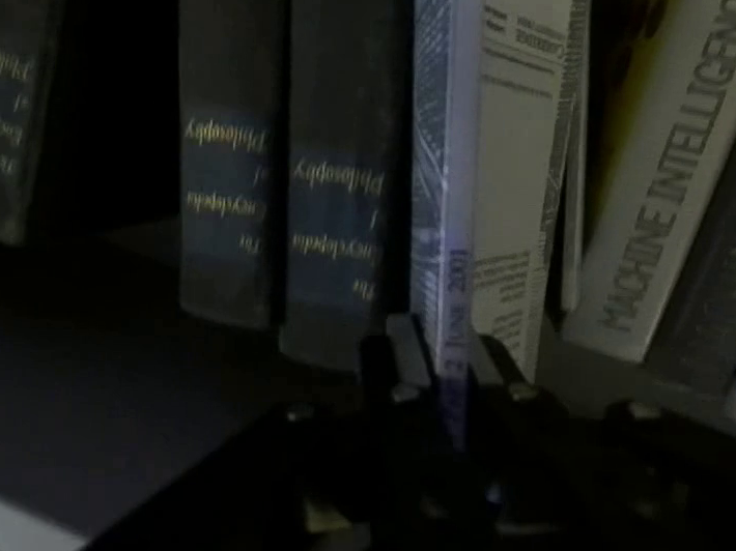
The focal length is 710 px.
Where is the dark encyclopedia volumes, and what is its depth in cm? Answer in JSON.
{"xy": [232, 113], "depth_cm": 27.6}
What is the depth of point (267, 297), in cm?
28.5
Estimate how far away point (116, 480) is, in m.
0.295
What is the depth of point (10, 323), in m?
0.380
